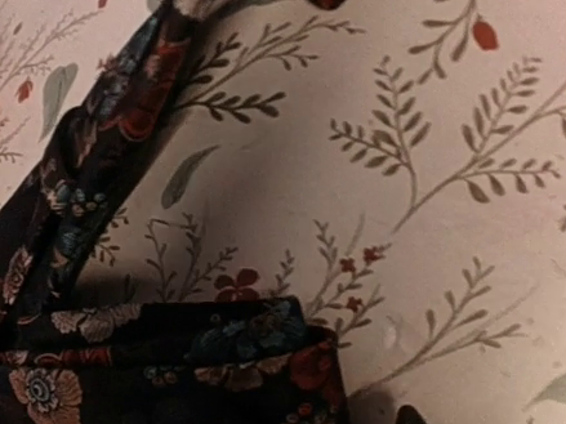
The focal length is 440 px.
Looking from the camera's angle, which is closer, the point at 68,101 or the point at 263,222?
the point at 263,222

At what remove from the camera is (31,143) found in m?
0.159

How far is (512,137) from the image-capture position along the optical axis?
104 millimetres

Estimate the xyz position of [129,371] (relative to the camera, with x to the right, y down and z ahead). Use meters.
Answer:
(-0.034, 0.035, 0.089)

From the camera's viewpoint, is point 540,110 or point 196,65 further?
point 196,65

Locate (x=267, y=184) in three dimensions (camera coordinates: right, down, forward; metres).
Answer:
(-0.004, -0.008, 0.122)

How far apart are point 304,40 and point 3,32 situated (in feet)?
0.571

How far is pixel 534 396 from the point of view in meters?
0.089

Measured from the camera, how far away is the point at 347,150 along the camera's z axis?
0.384 feet

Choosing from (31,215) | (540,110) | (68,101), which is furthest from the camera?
(68,101)

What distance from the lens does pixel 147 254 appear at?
0.130 metres

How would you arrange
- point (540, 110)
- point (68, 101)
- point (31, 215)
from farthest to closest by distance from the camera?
1. point (68, 101)
2. point (31, 215)
3. point (540, 110)

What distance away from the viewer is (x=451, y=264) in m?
0.102

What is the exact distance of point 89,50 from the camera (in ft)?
0.524

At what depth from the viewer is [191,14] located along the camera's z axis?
0.333ft

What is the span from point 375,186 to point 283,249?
3.0 centimetres

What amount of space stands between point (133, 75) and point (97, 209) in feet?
0.120

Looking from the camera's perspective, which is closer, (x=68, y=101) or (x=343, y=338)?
(x=343, y=338)

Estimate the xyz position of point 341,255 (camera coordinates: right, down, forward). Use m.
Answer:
(0.015, 0.011, 0.112)

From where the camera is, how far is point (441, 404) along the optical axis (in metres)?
0.096

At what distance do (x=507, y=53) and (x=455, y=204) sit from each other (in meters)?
0.048

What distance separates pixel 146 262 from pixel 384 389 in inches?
3.06

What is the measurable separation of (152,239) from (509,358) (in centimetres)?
10.5
